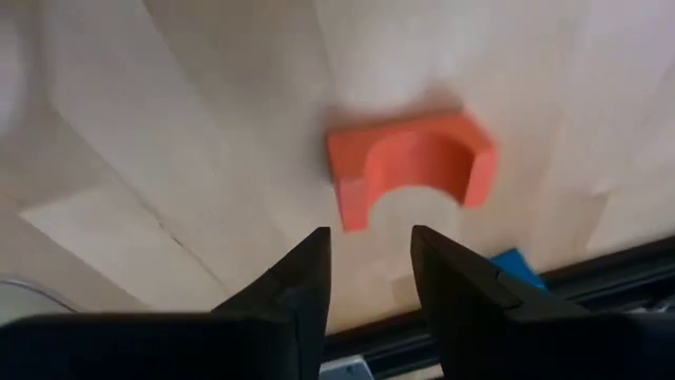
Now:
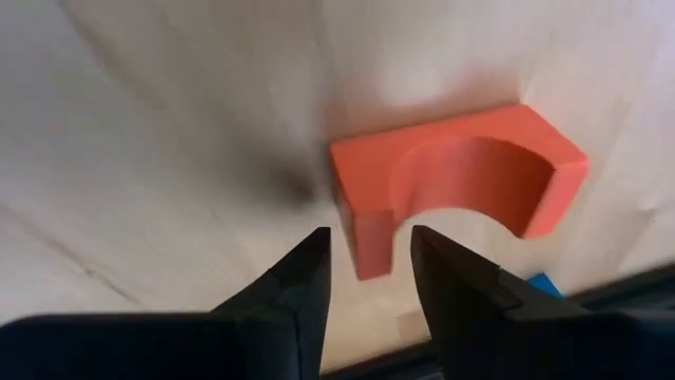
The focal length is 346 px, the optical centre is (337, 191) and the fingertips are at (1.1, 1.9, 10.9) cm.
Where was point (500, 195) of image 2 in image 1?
[445, 176]
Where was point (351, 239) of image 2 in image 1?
[339, 204]
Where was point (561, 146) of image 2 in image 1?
[481, 139]
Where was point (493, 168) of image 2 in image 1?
[442, 153]
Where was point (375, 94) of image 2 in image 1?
[357, 100]
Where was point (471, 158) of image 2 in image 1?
[427, 147]
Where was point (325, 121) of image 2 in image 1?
[323, 118]
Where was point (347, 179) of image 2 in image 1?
[337, 160]
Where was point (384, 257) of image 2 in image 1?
[362, 217]
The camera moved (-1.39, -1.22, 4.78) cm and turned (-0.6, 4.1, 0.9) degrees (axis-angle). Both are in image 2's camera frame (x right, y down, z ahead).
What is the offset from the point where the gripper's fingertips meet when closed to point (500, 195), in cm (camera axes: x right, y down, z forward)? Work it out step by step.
Match in image 1: (445, 176)
Lens distortion: small
With the camera's turn undone = (445, 176) rotated by (0.6, -4.1, -0.9) degrees = (418, 171)
Disparity in x = 418 − 500 = -82 px
Pixels from centre = 418 − 337 = 81 px
Depth = (focal length × move right − pixels from centre × move ahead) / disparity = (346 × (-1.39) − 81 × 4.78) / (-82) = (-480.94 − 387.18) / (-82) = -868.12 / (-82) = 10.6 cm
Right of the camera = (x − centre x) × depth / focal length = (500 − 337) × 10.6 / 346 = 5.0 cm
Down from the camera = (y − centre y) × depth / focal length = (195 − 191) × 10.6 / 346 = 0.1 cm
From the fingertips = (right, down, depth) − fingertips = (5.0, 0.1, 10.6) − (1.1, 1.9, 10.9) = (3.9, -1.8, -0.3) cm
Would the fingertips close on that exact spot? maybe
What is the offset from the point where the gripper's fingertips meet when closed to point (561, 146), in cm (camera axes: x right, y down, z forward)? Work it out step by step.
Match in image 1: (481, 139)
Lens distortion: small
With the camera's turn undone = (481, 139) rotated by (0.6, -4.1, -0.9) degrees = (452, 135)
Disparity in x = 452 − 561 = -109 px
Pixels from centre = 452 − 337 = 115 px
Depth = (focal length × move right − pixels from centre × move ahead) / disparity = (346 × (-1.39) − 115 × 4.78) / (-109) = (-480.94 − 549.7) / (-109) = -1030.64 / (-109) = 9.5 cm
Right of the camera = (x − centre x) × depth / focal length = (561 − 337) × 9.5 / 346 = 6.2 cm
Down from the camera = (y − centre y) × depth / focal length = (146 − 191) × 9.5 / 346 = -1.2 cm
From the fingertips = (right, down, depth) − fingertips = (6.2, -1.2, 9.5) − (1.1, 1.9, 10.9) = (5.1, -3.1, -1.4) cm
Would the fingertips close on that exact spot? no
